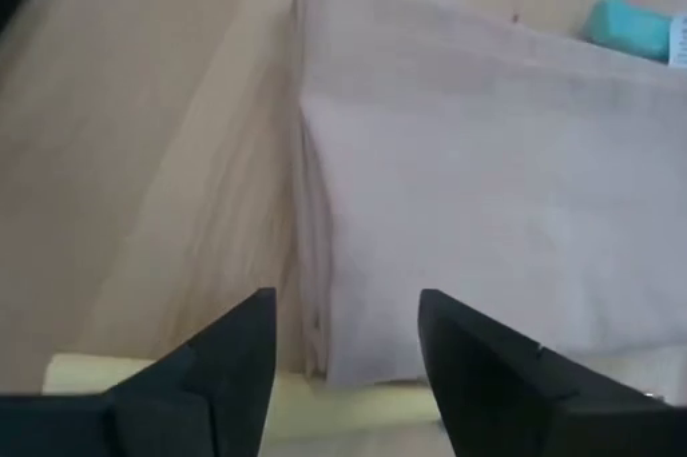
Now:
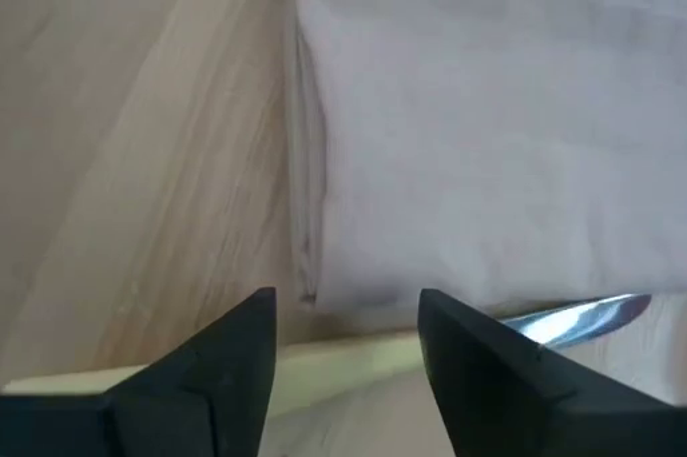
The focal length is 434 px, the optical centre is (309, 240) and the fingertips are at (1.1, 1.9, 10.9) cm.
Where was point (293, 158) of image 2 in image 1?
[301, 236]
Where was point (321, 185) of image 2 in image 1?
[327, 260]
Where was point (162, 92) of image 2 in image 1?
[181, 183]
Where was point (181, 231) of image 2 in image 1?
[201, 308]
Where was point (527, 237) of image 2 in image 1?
[527, 297]
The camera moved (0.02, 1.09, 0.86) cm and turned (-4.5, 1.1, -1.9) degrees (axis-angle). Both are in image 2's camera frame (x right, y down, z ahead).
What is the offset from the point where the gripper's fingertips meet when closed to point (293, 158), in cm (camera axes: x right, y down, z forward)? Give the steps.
Match in image 1: (301, 236)
Lens distortion: small
Corrected for the turn = (301, 236) rotated by (4.5, -1.1, 1.9) degrees = (293, 201)
Shift in y = 201 − 158 = 43 px
Pixels from centre = 201 − 240 = -39 px
Depth = (focal length × move down − pixels from centre × move ahead) ÷ shift = (434 × 1.09 − (-39) × 0.86) ÷ 43 = (473.06 − (-33.54)) ÷ 43 = 506.6 ÷ 43 = 11.8 cm
Right of the camera = (x − centre x) × depth ÷ focal length = (293 − 309) × 11.8 ÷ 434 = -0.4 cm
Down from the camera = (y − centre y) × depth ÷ focal length = (158 − 240) × 11.8 ÷ 434 = -2.2 cm
From the fingertips = (right, down, depth) − fingertips = (-0.4, -2.2, 11.8) − (1.1, 1.9, 10.9) = (-1.5, -4.1, 0.9) cm
If I closed now, would that point be between the fingertips? no
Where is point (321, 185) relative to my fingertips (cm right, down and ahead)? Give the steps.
Match in image 1: (327, 260)
Lens distortion: small
Corrected for the turn = (327, 260) rotated by (4.5, -1.1, 1.9) degrees = (319, 226)
Shift in y = 226 − 185 = 41 px
Pixels from centre = 226 − 240 = -14 px
Depth = (focal length × move down − pixels from centre × move ahead) ÷ shift = (434 × 1.09 − (-14) × 0.86) ÷ 41 = (473.06 − (-12.04)) ÷ 41 = 485.1 ÷ 41 = 11.8 cm
Right of the camera = (x − centre x) × depth ÷ focal length = (321 − 309) × 11.8 ÷ 434 = 0.3 cm
Down from the camera = (y − centre y) × depth ÷ focal length = (185 − 240) × 11.8 ÷ 434 = -1.5 cm
From the fingertips = (right, down, depth) − fingertips = (0.3, -1.5, 11.8) − (1.1, 1.9, 10.9) = (-0.8, -3.4, 0.9) cm
If I closed now, would that point be between the fingertips? no
